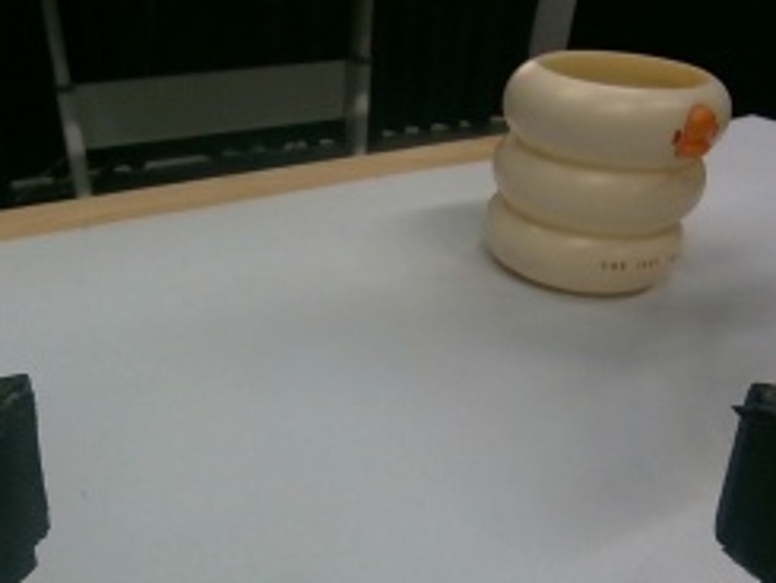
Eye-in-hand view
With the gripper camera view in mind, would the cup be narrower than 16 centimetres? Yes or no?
yes
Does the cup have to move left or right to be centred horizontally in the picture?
left
